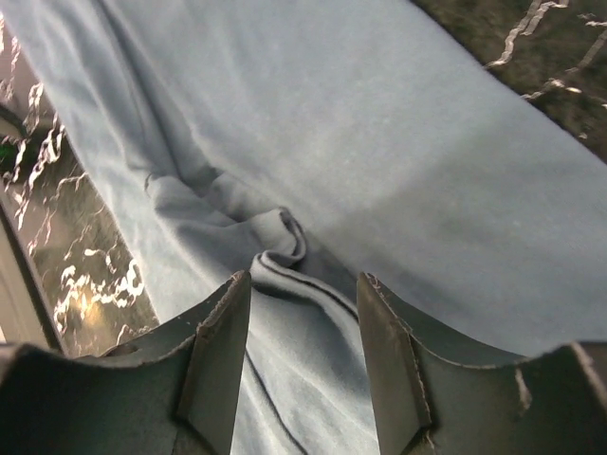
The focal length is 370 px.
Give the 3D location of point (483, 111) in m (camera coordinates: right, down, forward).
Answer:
(0.066, -0.045, 0.138)

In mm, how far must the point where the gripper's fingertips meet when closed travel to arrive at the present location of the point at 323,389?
53

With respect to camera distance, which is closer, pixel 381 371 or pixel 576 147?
pixel 381 371

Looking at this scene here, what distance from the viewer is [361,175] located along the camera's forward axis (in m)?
0.168

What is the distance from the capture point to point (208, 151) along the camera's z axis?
0.210 meters

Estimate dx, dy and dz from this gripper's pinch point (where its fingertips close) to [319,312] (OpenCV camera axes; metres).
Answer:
(0.007, 0.017, 0.020)

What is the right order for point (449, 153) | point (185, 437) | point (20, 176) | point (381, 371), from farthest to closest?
point (20, 176) > point (449, 153) > point (381, 371) > point (185, 437)

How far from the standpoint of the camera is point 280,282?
0.546 ft

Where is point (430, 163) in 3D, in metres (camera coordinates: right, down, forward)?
(0.050, -0.028, 0.152)

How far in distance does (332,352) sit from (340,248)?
4.7 cm

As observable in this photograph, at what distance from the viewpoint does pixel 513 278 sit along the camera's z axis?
141mm

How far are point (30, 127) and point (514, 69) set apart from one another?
0.417 meters

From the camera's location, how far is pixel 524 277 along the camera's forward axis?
5.47 inches

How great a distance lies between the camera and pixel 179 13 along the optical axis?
22.0cm

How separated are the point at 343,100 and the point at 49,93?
0.278 metres

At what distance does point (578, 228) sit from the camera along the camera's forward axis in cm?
12.8

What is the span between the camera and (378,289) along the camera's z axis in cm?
12.1

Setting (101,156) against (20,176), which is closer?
(101,156)

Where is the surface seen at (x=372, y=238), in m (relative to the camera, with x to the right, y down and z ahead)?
(0.029, 0.003, 0.169)

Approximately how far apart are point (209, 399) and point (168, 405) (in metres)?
0.026

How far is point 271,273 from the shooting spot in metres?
0.166

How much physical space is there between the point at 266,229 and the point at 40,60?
285 millimetres

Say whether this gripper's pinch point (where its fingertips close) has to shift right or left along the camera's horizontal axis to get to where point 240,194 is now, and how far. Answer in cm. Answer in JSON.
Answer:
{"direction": "left", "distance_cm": 3.5}

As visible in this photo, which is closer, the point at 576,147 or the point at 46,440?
the point at 46,440

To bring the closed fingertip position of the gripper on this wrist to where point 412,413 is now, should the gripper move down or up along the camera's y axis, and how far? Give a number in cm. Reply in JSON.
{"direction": "down", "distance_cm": 1.7}

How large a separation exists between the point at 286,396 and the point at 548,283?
0.447 ft

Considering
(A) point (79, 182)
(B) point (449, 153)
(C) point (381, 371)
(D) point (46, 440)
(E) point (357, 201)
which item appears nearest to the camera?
(D) point (46, 440)
